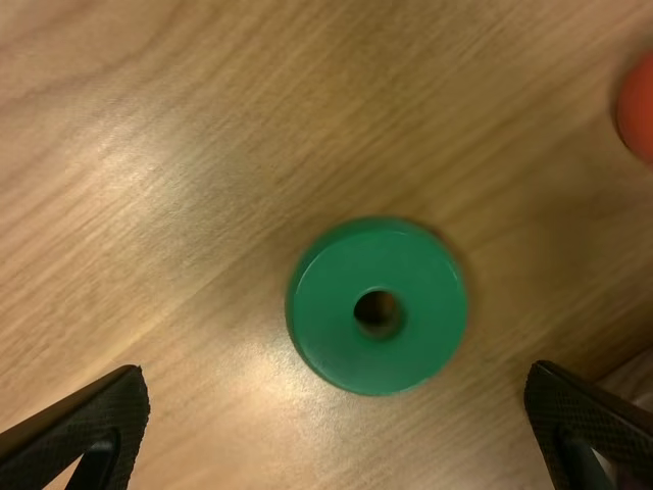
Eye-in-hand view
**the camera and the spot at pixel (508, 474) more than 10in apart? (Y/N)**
N.

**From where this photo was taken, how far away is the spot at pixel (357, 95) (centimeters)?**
Looks like 13.0cm.

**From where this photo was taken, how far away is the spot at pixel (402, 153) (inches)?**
The depth is 5.3in.

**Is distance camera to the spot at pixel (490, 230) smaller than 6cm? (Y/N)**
N.

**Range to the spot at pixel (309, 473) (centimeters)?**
15.1cm.

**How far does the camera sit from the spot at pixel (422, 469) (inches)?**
Estimated at 5.9in.

